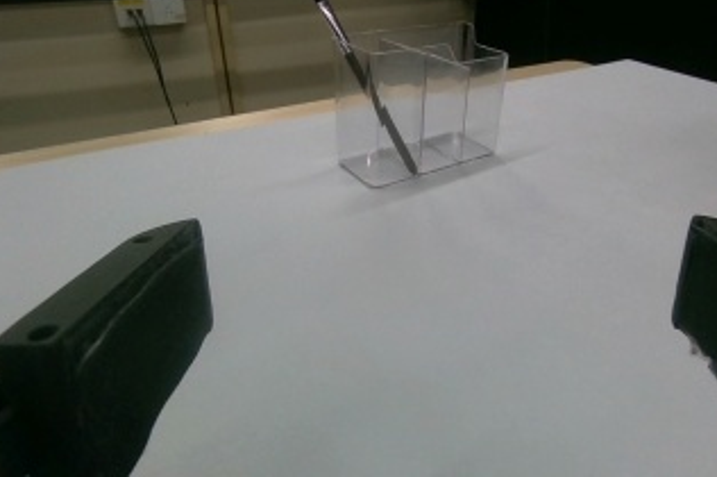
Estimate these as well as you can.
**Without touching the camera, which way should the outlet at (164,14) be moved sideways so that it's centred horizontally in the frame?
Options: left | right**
right

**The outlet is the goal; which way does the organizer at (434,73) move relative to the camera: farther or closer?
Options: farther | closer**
farther

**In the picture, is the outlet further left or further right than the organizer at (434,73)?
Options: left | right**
left

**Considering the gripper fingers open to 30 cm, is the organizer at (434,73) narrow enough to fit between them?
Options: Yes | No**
Yes

